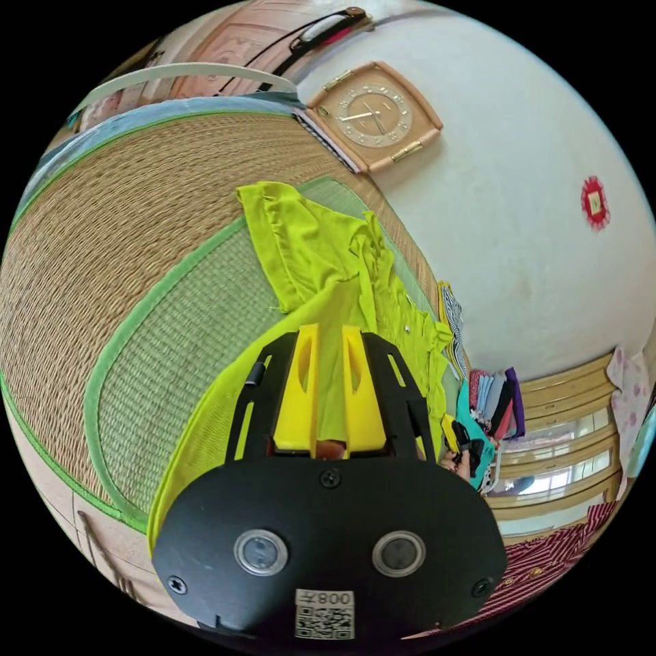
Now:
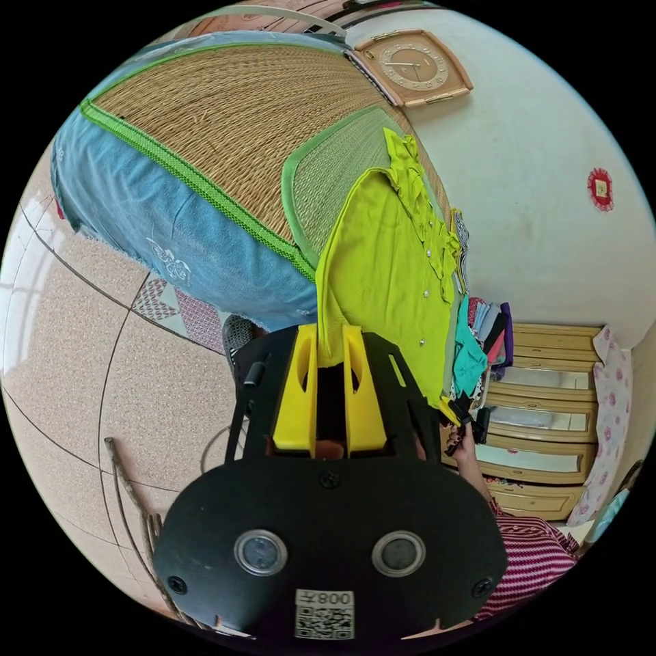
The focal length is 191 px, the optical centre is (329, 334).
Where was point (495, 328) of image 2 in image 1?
[501, 401]
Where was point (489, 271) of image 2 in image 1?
[488, 340]
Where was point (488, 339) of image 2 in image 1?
[495, 416]
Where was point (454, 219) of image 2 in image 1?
[441, 296]
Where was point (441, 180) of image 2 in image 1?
[423, 254]
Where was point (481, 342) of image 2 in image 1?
[487, 421]
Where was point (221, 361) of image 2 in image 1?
hidden
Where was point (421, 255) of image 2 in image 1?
hidden
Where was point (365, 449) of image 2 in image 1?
on the gripper
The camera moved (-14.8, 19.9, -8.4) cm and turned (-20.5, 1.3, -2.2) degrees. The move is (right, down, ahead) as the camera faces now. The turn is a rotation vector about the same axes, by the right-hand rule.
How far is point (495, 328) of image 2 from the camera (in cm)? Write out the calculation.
Match in image 1: (501, 401)
Lens distortion: too large to triangulate
Depth ≈ 124.0 cm
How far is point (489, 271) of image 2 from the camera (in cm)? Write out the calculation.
Match in image 1: (488, 340)
Lens distortion: too large to triangulate
Depth ≈ 118.9 cm
